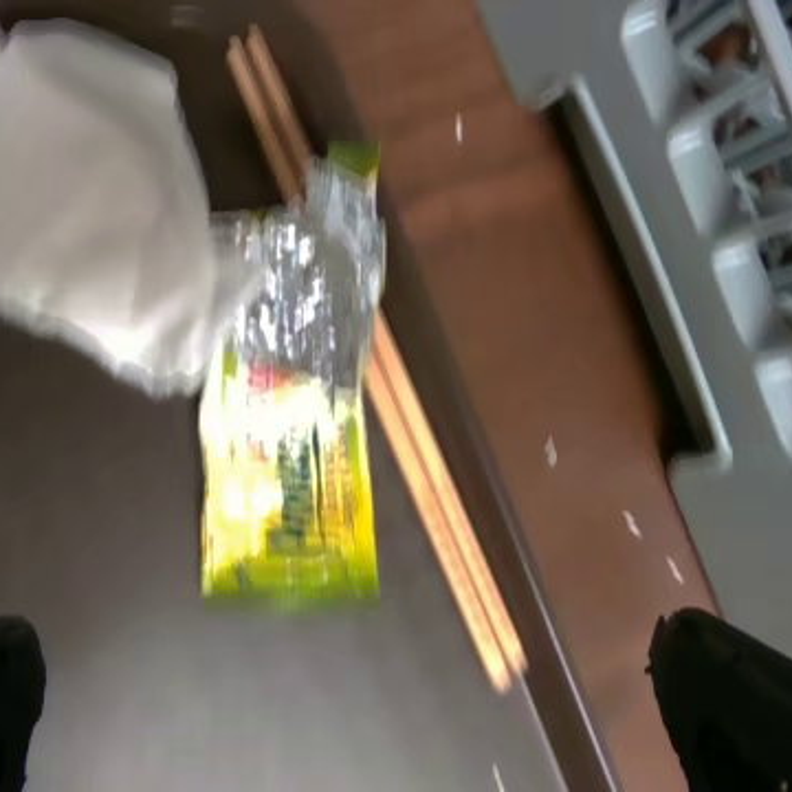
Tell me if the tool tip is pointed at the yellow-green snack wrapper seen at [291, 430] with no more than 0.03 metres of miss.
Nope
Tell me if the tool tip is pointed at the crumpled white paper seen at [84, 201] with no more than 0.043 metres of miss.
Nope
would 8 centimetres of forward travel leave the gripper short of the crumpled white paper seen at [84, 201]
Yep
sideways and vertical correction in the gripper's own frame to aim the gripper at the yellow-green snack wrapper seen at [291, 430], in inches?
0.7 to the left / 1.6 down
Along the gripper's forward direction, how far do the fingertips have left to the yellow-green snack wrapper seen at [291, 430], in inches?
5.2
